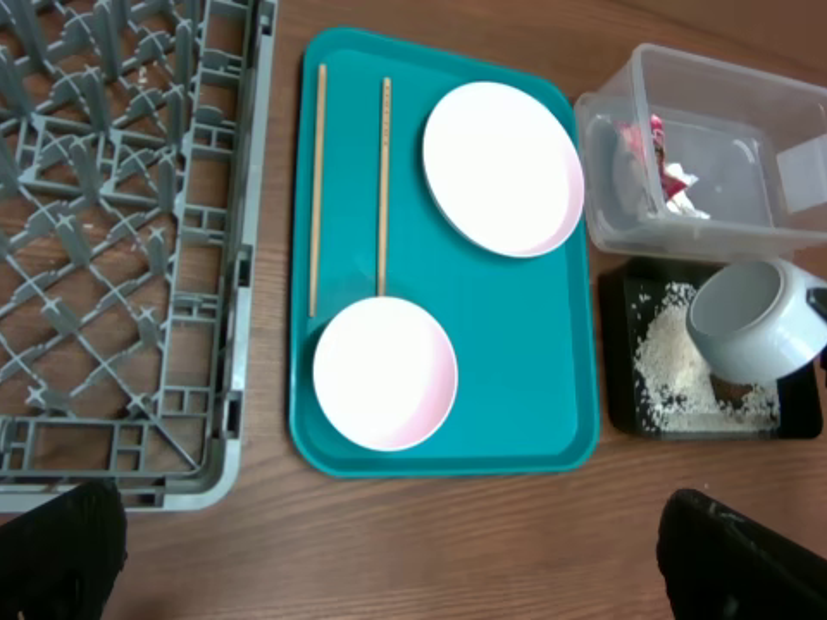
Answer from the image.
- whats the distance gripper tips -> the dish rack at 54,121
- 44.3 cm from the fingertips.
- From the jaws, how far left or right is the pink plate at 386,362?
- 0.6 cm left to line up with the pink plate at 386,362.
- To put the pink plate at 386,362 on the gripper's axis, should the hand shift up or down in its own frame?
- In the gripper's own frame, pointing straight at the pink plate at 386,362 requires the gripper to move down.
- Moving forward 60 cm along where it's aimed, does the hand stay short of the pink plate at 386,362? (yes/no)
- no
